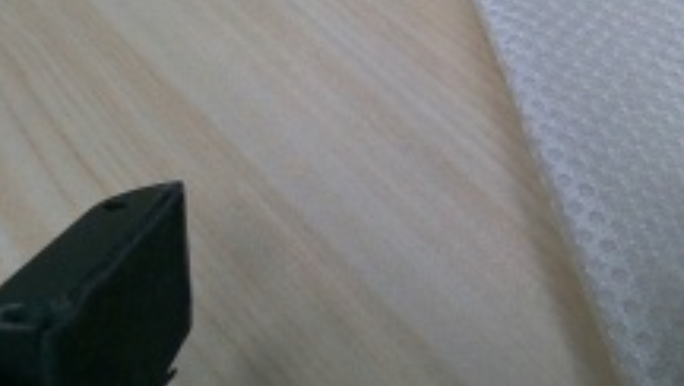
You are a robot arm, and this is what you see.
> What's the camera depth reading for the point at 99,143? Answer in cm.
13.6 cm.
> What distance is the point at 422,23 from the camera at? Answer in cm.
14.5 cm.
> What distance separates the point at 286,242 from the camera? Answer in cm.
12.4 cm.
> the depth at the point at 473,317? Answer in cm.
11.6 cm.
